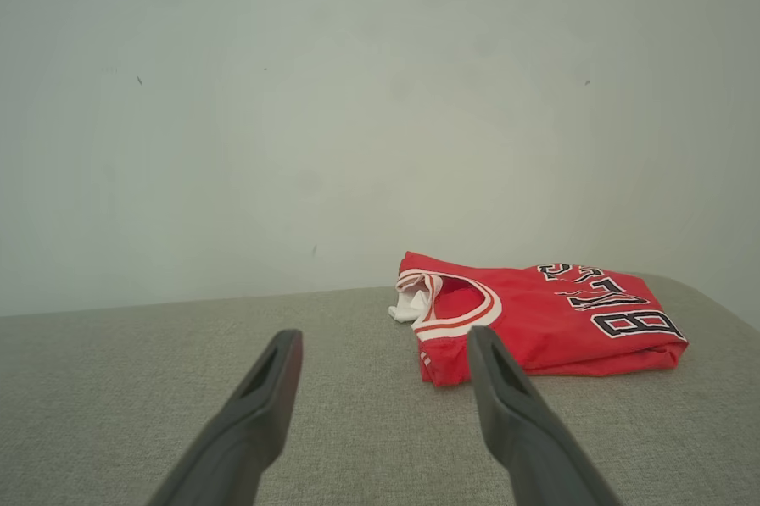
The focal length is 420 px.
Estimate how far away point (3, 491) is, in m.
0.227
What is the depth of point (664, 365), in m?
0.290
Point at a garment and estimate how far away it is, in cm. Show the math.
Position in the image: (578, 319)
Edges: (393, 316), (685, 338)
Apparent span = sqrt((685 - 393)^2 + (338 - 316)^2) = 293 px
Real span: about 22.3 cm
Distance from the camera = focal length * real span / apparent span = 420 * 22.3 / 293 = 32.0 cm
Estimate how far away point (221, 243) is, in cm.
58.1
